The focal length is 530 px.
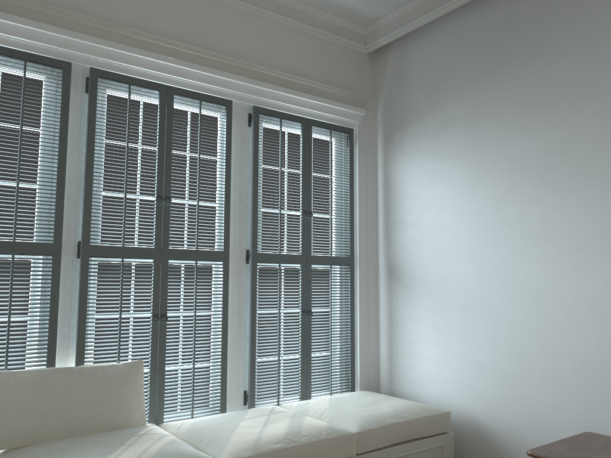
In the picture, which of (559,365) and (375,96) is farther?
(375,96)

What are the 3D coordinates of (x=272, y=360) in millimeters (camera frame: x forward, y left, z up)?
(3375, 207, -839)

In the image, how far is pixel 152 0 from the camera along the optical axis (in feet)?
10.2

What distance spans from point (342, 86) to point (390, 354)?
6.58ft

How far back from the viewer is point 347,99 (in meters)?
3.97

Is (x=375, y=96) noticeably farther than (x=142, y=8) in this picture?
Yes

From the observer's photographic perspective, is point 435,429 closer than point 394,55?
Yes

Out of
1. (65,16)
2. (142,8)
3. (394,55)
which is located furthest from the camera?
(394,55)

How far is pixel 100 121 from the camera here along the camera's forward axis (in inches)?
113

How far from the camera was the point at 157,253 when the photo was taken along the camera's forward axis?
2987mm

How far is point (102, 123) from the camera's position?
294 centimetres

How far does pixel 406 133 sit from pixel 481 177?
76 centimetres

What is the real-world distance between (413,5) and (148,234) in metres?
2.39

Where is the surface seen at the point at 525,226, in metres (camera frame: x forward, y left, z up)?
(3.03, -1.26, 0.02)

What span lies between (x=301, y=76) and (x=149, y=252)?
167 centimetres

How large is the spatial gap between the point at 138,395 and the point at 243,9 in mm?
2474

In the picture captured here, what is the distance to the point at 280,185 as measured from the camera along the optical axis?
11.6ft

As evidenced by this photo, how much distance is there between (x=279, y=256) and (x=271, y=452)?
1.34 m

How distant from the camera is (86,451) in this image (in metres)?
2.31

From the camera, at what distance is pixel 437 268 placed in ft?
11.6

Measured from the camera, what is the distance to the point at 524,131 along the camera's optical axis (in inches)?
121

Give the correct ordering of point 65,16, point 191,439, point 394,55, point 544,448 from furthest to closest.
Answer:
point 394,55
point 65,16
point 191,439
point 544,448

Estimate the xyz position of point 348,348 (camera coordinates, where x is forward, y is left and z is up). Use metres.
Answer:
(3.83, -0.31, -0.86)
